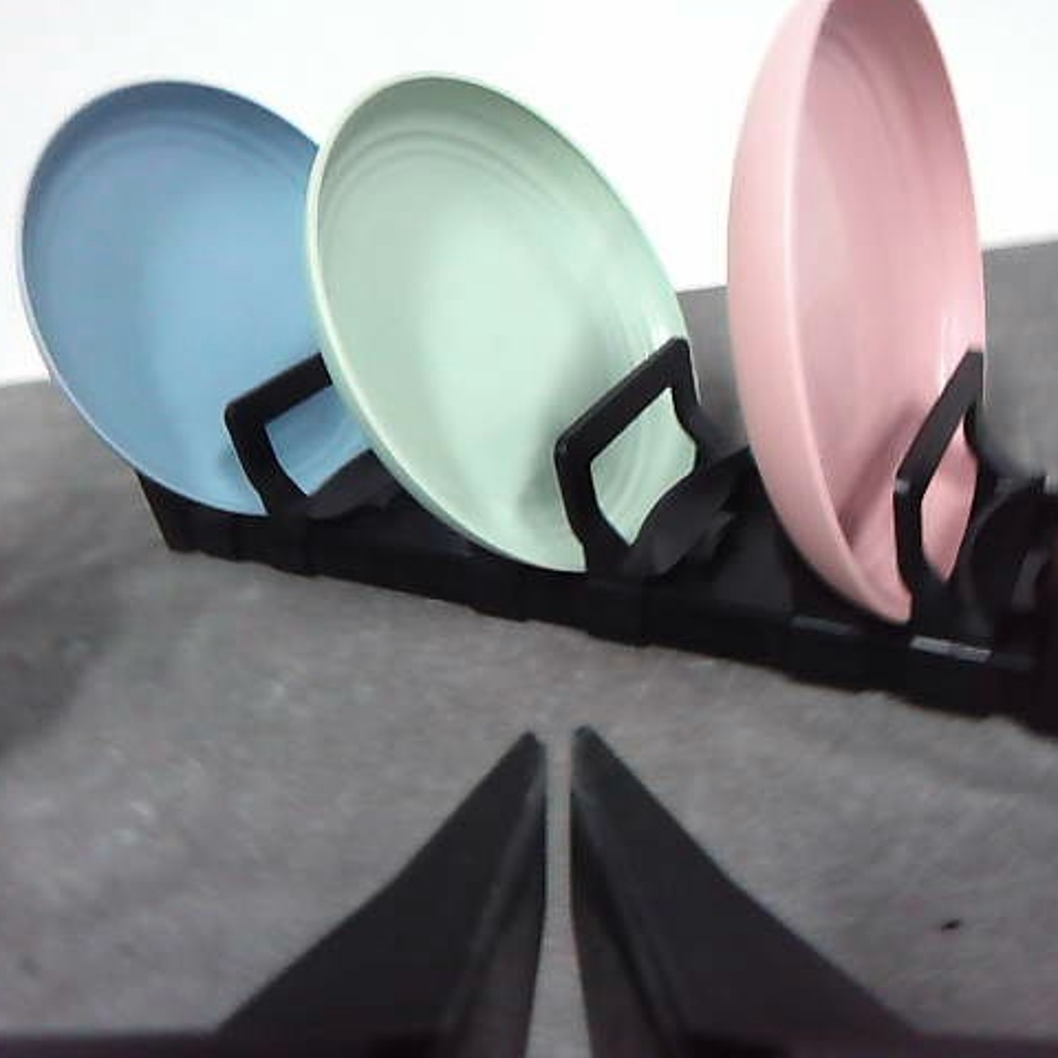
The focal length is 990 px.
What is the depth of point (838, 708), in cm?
31.8
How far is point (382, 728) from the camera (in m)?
0.35
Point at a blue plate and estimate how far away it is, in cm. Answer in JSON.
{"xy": [166, 274], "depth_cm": 45.6}
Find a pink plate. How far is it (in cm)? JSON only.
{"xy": [856, 292], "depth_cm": 35.7}
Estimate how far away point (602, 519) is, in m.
0.36
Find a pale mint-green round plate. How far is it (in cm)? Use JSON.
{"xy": [488, 281], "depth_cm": 41.2}
